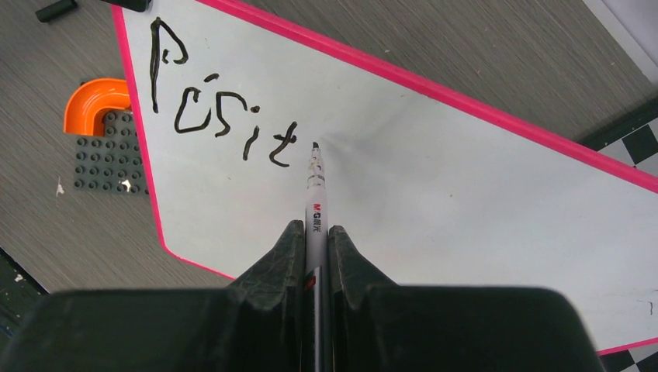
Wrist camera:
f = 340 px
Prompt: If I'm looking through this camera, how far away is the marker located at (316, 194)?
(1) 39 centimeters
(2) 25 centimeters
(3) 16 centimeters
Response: (3) 16 centimeters

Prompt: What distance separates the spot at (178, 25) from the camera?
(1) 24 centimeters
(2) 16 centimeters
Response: (2) 16 centimeters

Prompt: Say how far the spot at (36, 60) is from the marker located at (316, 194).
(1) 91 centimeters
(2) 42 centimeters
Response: (2) 42 centimeters

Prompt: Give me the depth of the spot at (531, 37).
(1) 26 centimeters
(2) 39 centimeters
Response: (2) 39 centimeters

